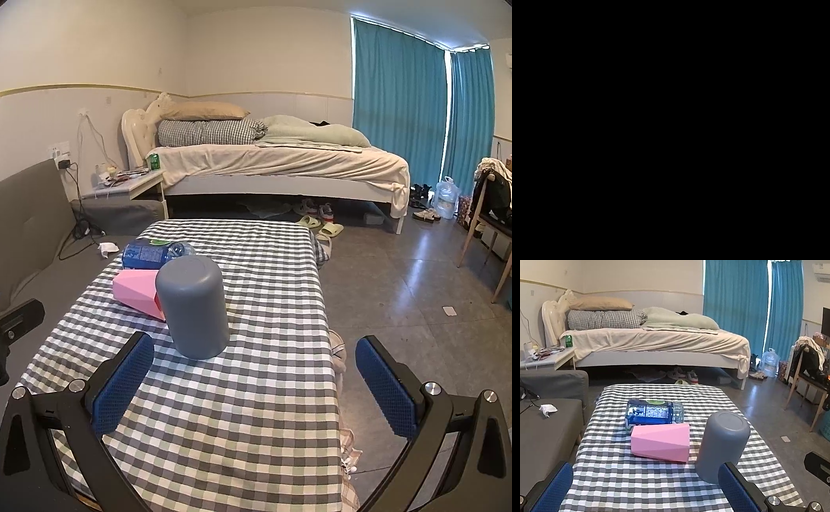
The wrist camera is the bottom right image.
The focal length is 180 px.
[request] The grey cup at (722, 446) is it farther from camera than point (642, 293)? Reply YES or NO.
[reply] NO.
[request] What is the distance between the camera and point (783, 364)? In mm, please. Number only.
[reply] 2595
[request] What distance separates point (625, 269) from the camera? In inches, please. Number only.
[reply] 100.2
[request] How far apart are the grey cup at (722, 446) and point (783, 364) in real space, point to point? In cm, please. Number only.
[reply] 301.0
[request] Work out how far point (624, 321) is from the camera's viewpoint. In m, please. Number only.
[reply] 1.676
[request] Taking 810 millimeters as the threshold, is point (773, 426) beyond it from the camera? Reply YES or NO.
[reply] YES.
